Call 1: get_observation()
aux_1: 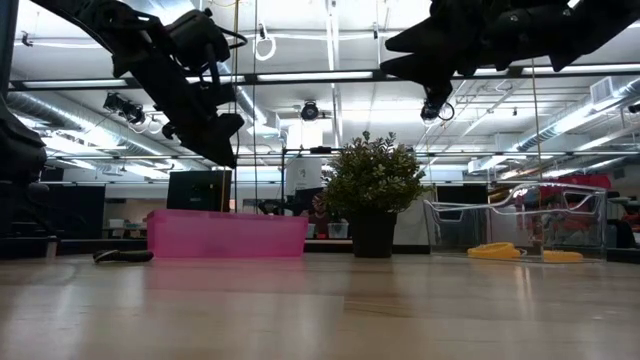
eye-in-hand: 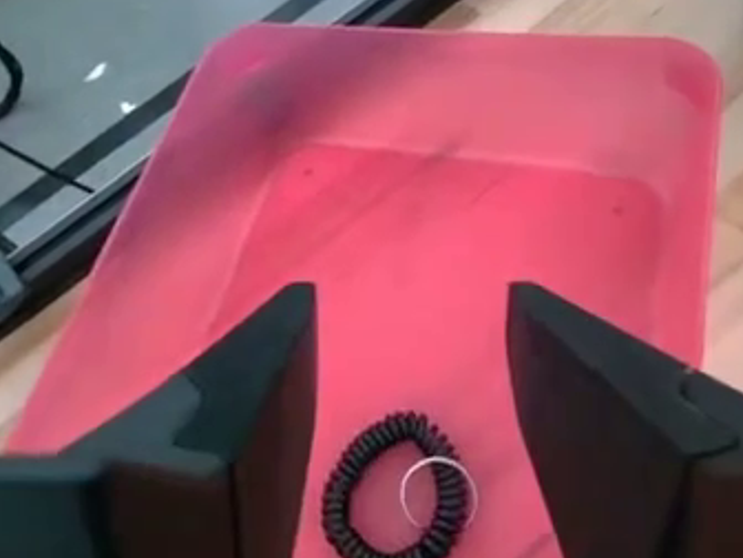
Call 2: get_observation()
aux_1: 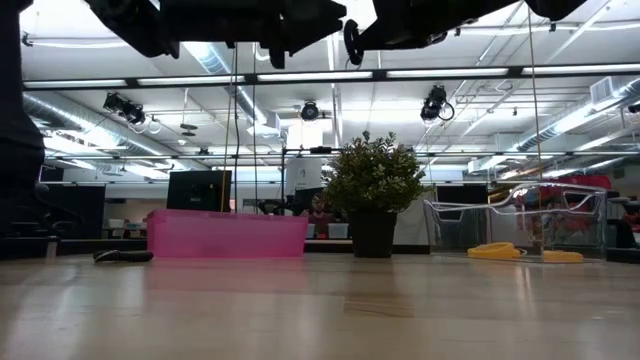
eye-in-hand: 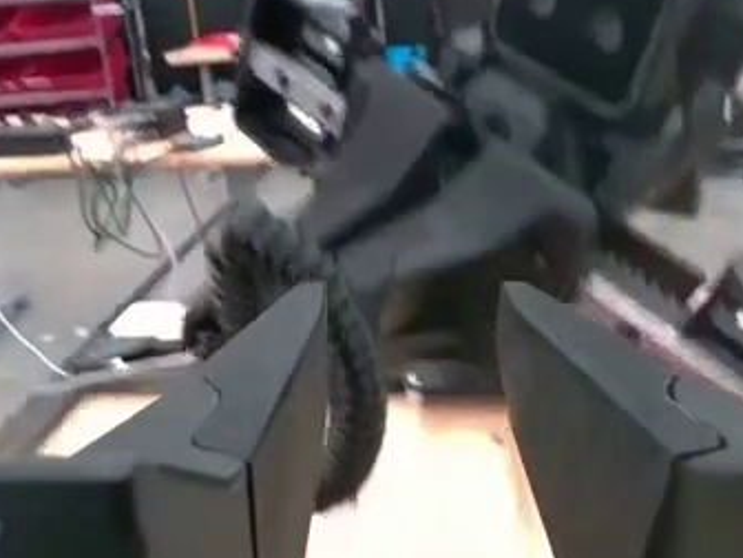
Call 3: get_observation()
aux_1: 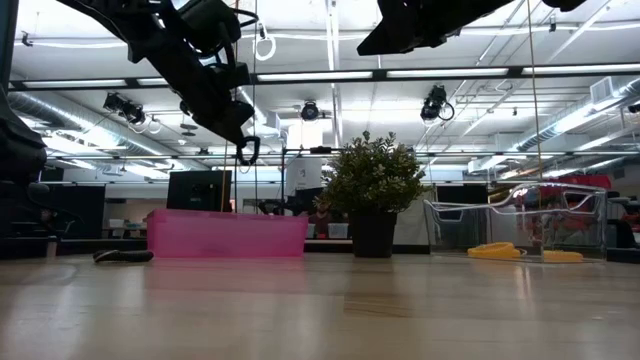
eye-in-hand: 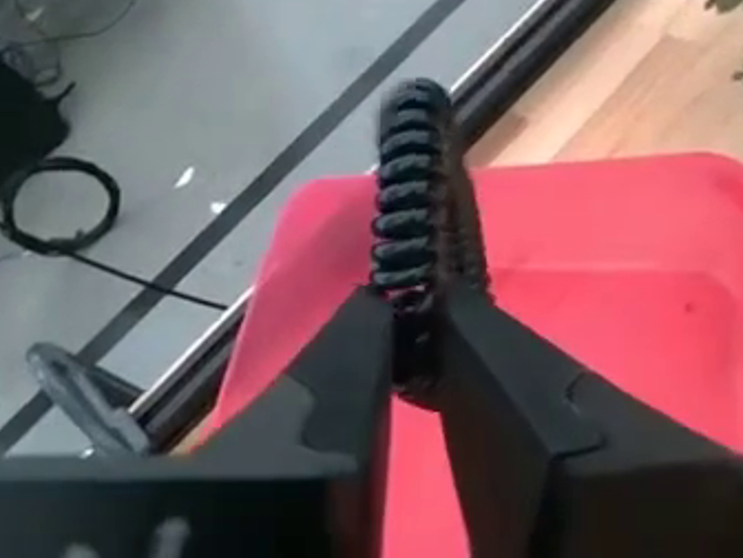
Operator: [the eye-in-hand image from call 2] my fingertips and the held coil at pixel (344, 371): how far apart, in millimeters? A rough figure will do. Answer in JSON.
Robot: {"answer_mm": 38}
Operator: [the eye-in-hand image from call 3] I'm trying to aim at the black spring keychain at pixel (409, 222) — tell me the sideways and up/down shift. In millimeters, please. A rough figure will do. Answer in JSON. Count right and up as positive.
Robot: {"right_mm": -2, "up_mm": 17}
